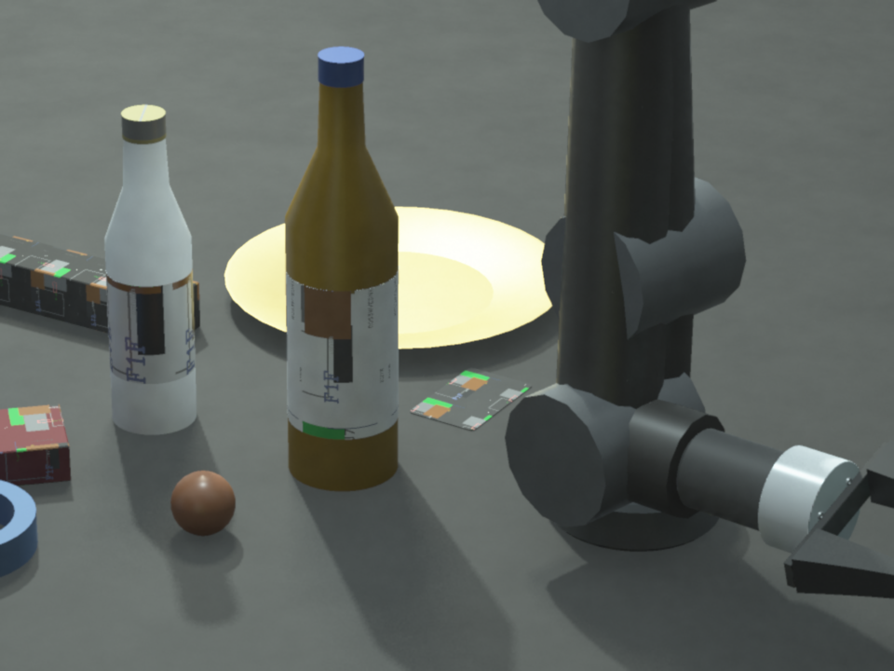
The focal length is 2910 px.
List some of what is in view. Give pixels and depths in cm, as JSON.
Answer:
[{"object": "ball", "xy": [203, 503], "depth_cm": 189.7}, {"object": "card", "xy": [470, 399], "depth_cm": 210.5}]

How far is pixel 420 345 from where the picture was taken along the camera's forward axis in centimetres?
214.5

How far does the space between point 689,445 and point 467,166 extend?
71.9cm

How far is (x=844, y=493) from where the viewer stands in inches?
70.66

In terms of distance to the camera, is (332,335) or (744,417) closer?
(332,335)

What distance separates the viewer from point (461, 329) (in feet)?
7.186

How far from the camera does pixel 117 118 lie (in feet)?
8.522

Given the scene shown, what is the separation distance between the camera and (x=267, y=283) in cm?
225.7

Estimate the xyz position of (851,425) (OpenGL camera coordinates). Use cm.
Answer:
(28.9, -6.4, -207.6)

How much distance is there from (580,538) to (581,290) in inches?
7.06

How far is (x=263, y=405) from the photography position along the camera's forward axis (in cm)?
209.4

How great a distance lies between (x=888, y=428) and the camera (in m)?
2.073

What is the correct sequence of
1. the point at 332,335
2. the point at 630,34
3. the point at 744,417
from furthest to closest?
the point at 744,417
the point at 332,335
the point at 630,34

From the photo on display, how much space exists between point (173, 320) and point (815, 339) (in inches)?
19.81

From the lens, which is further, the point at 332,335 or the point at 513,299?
the point at 513,299

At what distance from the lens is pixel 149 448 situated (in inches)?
80.03

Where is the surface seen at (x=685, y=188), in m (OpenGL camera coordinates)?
(0.151, 0.093, -1.841)

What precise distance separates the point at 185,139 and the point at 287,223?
0.652 metres
